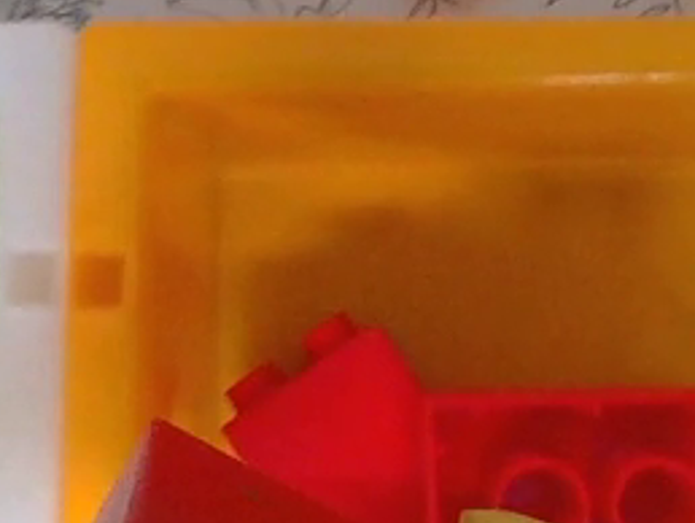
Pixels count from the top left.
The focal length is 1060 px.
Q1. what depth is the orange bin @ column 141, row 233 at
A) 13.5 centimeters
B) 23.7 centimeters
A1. A

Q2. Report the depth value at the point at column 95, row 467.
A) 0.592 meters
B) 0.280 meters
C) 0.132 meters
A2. C

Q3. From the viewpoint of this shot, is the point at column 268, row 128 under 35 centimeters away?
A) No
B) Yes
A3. B

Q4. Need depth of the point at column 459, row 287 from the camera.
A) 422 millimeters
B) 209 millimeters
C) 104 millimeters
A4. B

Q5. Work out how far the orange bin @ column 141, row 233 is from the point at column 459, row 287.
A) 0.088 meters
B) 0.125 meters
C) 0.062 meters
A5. A

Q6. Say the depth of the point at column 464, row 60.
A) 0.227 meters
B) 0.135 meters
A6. B

